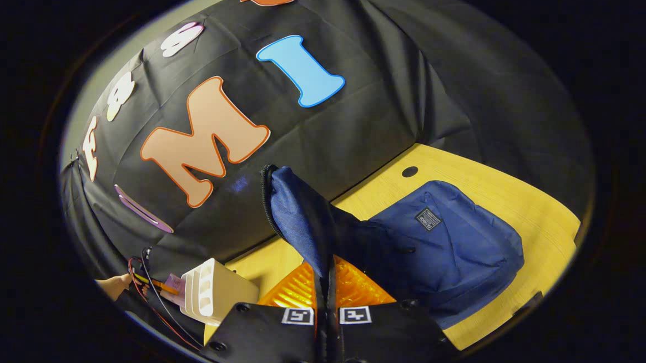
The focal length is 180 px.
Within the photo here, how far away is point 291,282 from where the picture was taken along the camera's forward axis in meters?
0.093

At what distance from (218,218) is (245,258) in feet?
0.635

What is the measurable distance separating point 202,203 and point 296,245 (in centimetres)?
36.6

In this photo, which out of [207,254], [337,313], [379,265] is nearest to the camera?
[337,313]

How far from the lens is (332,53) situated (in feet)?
0.859

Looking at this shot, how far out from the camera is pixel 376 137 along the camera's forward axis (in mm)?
360

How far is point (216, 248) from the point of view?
438 mm

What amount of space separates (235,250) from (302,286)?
48.4 centimetres

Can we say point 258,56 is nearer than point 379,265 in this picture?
No

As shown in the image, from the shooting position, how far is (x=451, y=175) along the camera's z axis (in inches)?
10.83

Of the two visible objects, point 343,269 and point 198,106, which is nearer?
point 343,269

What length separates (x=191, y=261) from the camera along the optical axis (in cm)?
43.4

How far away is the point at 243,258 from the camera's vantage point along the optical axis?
0.475 m

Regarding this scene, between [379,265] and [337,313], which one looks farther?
[379,265]

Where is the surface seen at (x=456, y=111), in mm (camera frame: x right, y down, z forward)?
(322, -196, 308)

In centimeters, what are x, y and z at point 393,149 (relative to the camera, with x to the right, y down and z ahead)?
(16.4, -8.4, 38.6)

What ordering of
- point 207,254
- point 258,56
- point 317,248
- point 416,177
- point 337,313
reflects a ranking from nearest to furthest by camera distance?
point 337,313 < point 317,248 < point 258,56 < point 416,177 < point 207,254

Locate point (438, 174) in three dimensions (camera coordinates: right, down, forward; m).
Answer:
(0.228, -0.016, 0.298)

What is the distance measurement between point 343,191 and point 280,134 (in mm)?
207

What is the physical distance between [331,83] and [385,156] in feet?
0.719

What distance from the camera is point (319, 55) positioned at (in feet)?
0.855

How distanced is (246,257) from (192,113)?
476 mm

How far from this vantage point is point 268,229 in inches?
17.07
